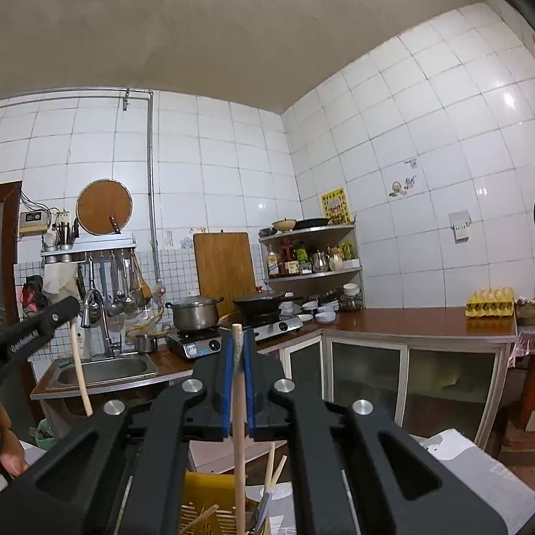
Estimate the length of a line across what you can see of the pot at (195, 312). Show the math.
True size ≈ 17.5 cm
Opposite edges: (193, 296), (199, 329)
Apparent size = sqrt((199 - 193)^2 + (329 - 296)^2) = 34 px
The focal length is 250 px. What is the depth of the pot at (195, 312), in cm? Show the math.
Depth = focal length * true size / apparent size = 250 * 17.5 / 34 = 128.7 cm
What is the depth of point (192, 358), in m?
1.143
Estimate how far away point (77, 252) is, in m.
1.256
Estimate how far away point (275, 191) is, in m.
2.125
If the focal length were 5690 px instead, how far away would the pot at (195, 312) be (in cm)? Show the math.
Depth = focal length * true size / apparent size = 5690 * 17.5 / 34 = 2928.7 cm
